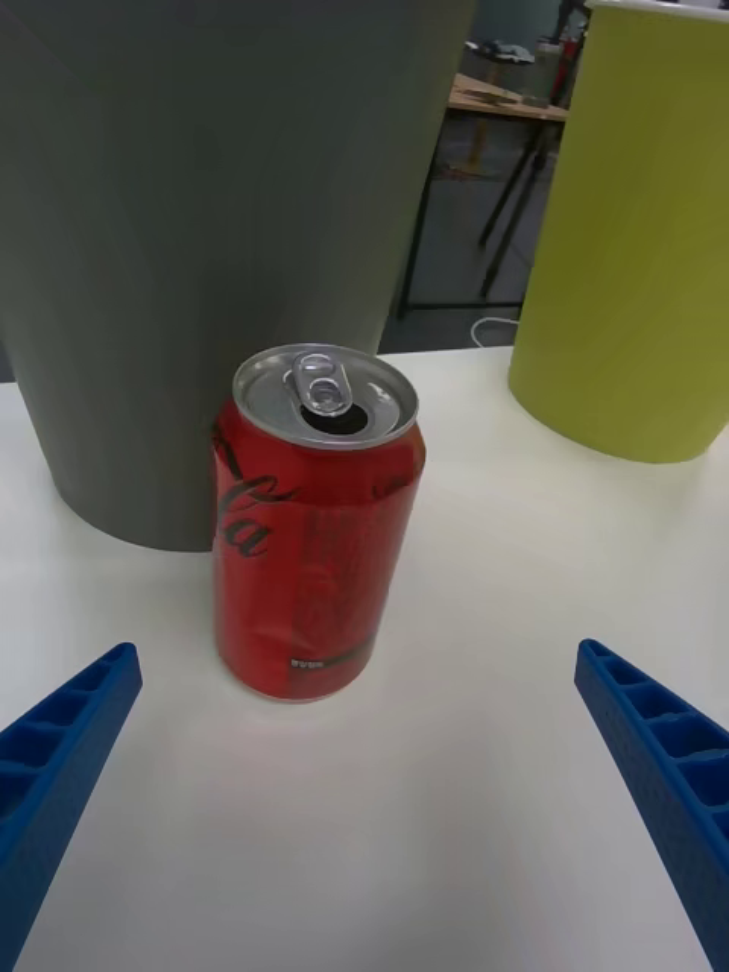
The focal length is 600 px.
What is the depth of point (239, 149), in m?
0.166
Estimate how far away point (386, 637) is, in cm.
26.1
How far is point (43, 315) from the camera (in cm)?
20.5
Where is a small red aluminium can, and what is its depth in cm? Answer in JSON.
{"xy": [316, 524], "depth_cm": 16.7}
